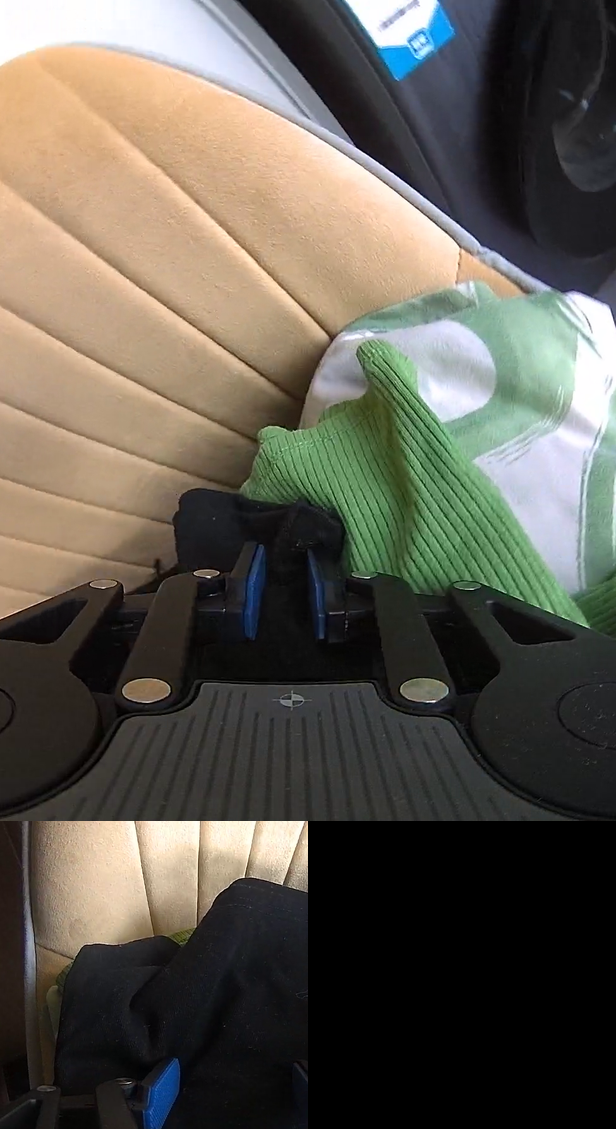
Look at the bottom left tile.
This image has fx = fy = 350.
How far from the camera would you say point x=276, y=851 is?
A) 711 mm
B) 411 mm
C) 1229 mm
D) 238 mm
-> D
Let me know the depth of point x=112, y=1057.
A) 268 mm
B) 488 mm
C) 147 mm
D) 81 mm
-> C
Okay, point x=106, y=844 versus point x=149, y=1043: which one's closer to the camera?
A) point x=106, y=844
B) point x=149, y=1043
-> B
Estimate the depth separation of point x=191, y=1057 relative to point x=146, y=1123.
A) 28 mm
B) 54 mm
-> B
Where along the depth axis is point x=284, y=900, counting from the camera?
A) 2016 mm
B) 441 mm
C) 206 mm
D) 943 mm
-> C
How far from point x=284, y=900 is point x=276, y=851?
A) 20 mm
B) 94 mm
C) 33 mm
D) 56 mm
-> D
